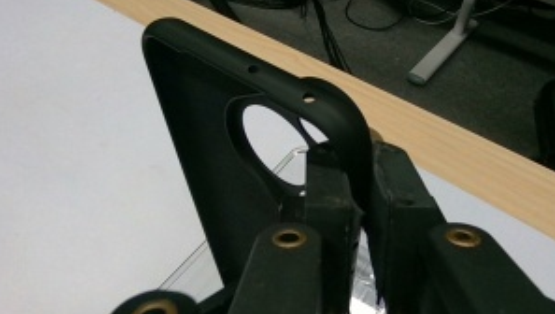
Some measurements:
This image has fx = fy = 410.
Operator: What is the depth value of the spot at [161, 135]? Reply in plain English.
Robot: It's 38.0 centimeters away.
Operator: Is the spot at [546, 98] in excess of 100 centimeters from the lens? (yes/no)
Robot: No.
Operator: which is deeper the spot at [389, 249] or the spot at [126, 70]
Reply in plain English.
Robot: The spot at [126, 70] is the farther one.
